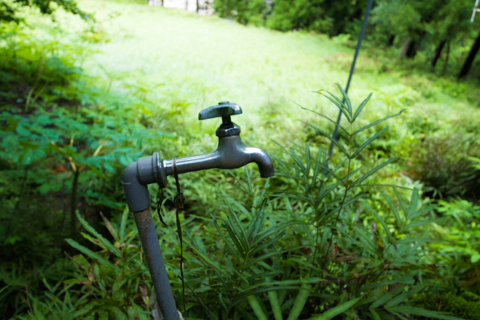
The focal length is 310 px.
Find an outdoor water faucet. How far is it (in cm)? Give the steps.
Position in the image: (196, 163)
Edge pixels: (124, 187), (260, 148)
Apparent span = sqrt((260 - 124)**2 + (187 - 148)**2) = 141 px
Actual span ~ 14.4 cm
Depth = focal length * actual span / apparent span = 310 * 14.4 / 141 = 31.7 cm
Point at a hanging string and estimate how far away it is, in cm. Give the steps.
Position in the image: (160, 205)
Edge pixels: (160, 186), (163, 225)
Apparent span = sqrt((163 - 160)**2 + (225 - 186)**2) = 39 px
Actual span ~ 3.9 cm
Depth = focal length * actual span / apparent span = 310 * 3.9 / 39 = 31.0 cm
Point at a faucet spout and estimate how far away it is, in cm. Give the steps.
Position in the image: (223, 158)
Edge pixels: (162, 163), (269, 155)
Apparent span = sqrt((269 - 162)**2 + (163 - 155)**2) = 107 px
Actual span ~ 11.0 cm
Depth = focal length * actual span / apparent span = 310 * 11.0 / 107 = 31.9 cm
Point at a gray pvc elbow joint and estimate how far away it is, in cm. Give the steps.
Position in the image: (141, 181)
Edge pixels: (129, 209), (156, 152)
Apparent span = sqrt((156 - 129)**2 + (209 - 152)**2) = 63 px
Actual span ~ 6.3 cm
Depth = focal length * actual span / apparent span = 310 * 6.3 / 63 = 31.0 cm
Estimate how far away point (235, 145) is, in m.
0.314
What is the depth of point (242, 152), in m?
0.315
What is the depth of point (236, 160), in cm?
31.5
